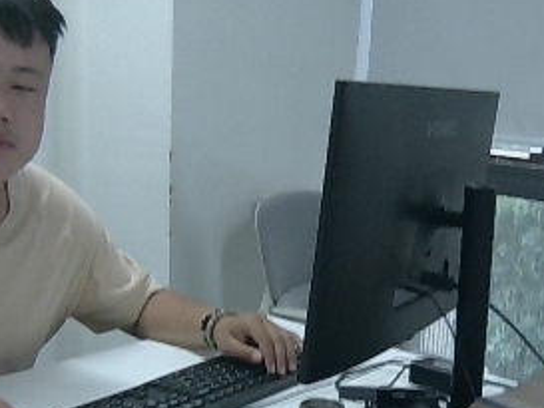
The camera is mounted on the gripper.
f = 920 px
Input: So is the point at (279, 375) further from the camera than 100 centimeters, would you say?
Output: yes
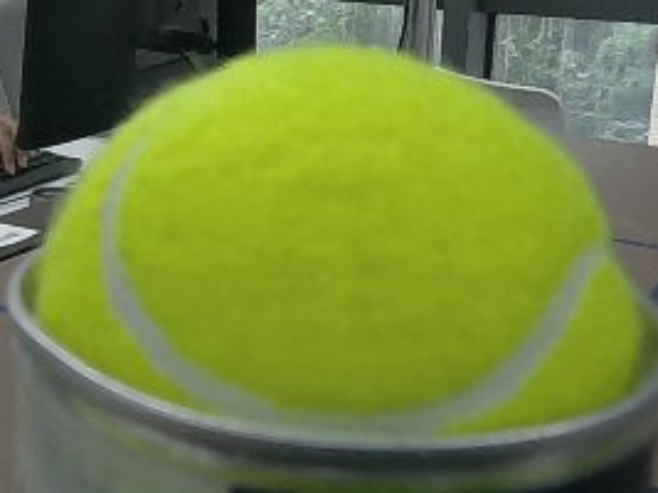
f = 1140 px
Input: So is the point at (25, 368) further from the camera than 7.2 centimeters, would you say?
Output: yes
